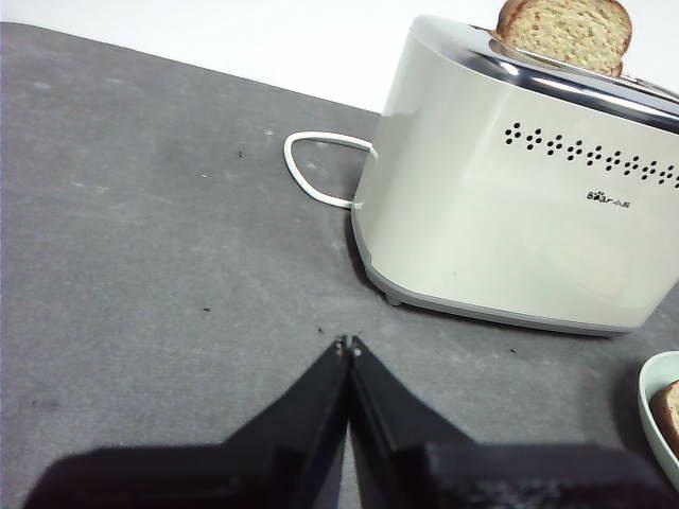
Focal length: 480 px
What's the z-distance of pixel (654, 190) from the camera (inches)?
About 11.9 in.
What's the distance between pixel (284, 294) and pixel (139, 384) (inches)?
About 4.6 in.
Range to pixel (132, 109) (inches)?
About 20.6 in.
